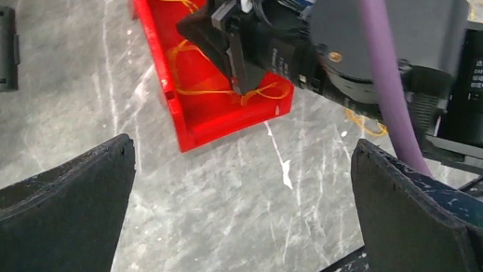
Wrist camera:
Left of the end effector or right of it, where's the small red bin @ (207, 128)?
Left.
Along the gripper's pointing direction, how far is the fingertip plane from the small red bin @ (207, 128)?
5.3 in.
